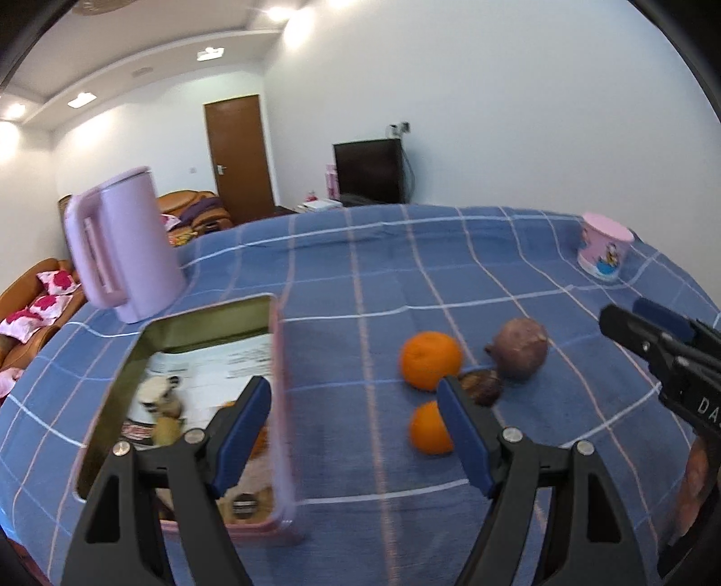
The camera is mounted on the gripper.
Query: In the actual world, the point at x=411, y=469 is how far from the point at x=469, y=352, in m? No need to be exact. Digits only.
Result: 0.12
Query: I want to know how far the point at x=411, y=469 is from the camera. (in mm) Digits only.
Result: 141
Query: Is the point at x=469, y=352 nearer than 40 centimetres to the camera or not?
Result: Yes.
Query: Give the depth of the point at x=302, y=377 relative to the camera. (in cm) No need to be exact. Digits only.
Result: 22
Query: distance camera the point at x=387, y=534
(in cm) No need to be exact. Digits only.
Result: 11
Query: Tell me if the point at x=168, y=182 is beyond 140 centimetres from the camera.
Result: Yes.
